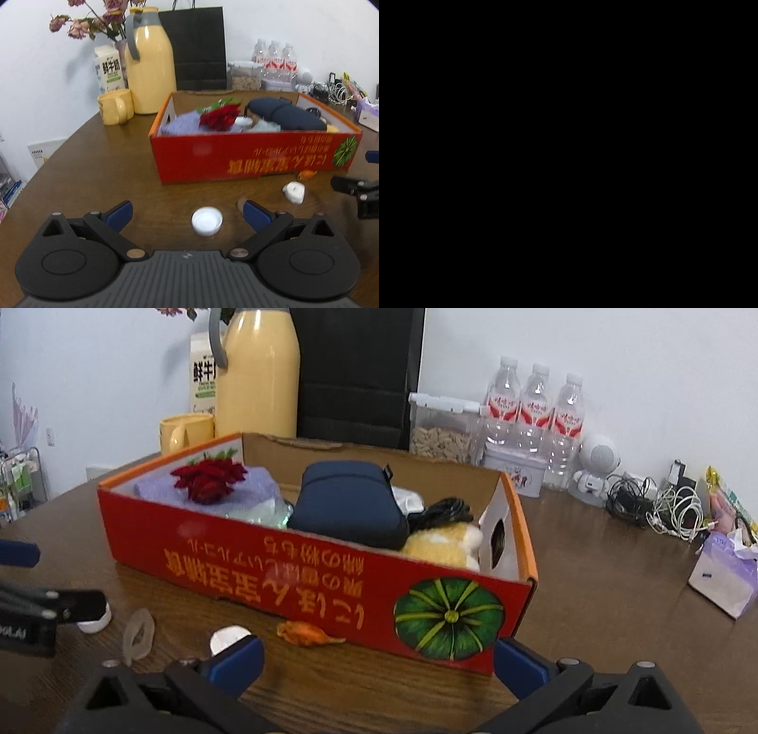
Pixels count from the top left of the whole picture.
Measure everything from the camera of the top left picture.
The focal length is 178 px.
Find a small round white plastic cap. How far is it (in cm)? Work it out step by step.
Location: (207, 221)
Opposite edges: (190, 221), (222, 221)
Size in pixels = 222 - 190 = 32 px
True size ~ 3.0 cm
Distance = focal length * true size / size in pixels = 178 * 3.0 / 32 = 16.7 cm
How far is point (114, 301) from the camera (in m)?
0.034
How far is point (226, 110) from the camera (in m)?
0.215
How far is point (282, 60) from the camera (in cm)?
54.9
